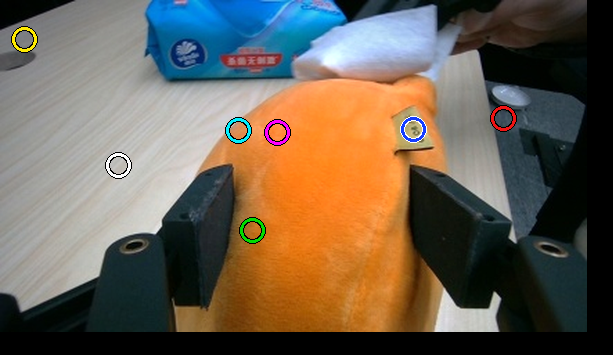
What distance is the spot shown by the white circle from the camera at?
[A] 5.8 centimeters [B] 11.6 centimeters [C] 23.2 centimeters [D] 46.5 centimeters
C
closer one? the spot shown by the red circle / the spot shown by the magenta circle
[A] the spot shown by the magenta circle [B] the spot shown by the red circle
A
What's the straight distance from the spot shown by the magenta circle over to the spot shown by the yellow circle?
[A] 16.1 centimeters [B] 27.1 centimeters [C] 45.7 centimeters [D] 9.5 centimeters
C
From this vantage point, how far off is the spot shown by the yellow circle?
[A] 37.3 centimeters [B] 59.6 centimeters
A
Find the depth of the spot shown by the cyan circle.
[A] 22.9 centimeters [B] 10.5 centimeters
B
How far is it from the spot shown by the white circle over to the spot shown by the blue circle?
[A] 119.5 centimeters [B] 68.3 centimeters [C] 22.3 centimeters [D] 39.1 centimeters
C
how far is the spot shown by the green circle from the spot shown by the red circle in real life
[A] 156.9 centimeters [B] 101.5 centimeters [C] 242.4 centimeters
A
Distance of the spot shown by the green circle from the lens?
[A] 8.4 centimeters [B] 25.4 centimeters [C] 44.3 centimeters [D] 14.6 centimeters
A
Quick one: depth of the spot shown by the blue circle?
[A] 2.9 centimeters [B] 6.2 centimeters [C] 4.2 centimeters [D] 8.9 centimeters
D
